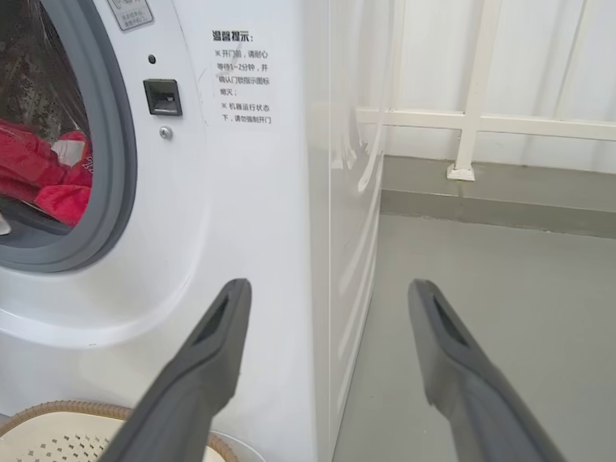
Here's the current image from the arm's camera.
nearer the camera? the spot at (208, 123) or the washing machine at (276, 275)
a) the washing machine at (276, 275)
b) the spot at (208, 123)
b
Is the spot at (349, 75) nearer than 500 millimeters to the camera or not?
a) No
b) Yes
b
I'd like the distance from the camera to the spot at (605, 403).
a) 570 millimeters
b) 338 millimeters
a
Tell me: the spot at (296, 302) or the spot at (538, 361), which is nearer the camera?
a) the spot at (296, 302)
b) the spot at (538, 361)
a
